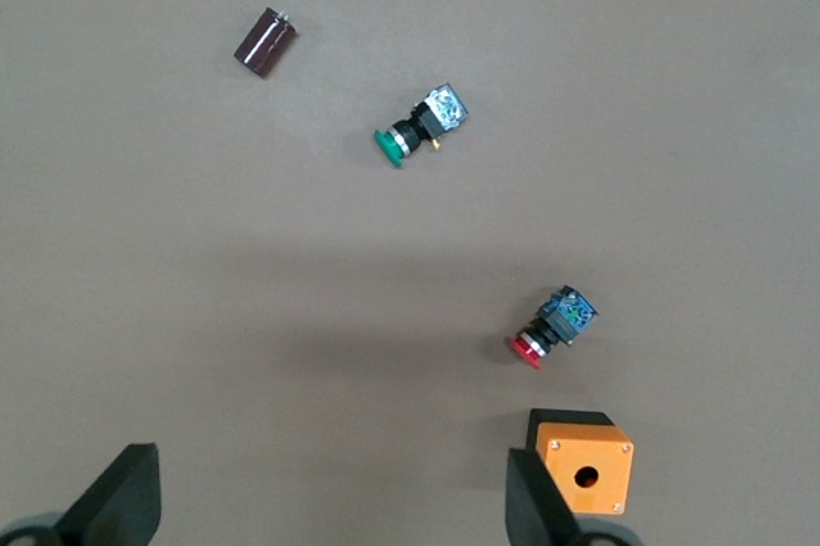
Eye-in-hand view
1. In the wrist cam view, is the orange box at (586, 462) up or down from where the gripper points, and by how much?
Down: 17.4 cm.
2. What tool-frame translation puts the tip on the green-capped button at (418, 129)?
Right: 5.0 cm, up: 11.9 cm, forward: 36.3 cm.
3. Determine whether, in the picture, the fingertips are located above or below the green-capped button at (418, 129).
Below.
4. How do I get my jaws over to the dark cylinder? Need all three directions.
Left: 7.9 cm, up: 19.2 cm, forward: 36.1 cm.
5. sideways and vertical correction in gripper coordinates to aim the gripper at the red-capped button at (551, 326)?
Right: 17.3 cm, down: 5.7 cm.
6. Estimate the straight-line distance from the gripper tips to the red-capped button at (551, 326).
Roughly 41.0 cm.
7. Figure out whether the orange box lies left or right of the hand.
Right.
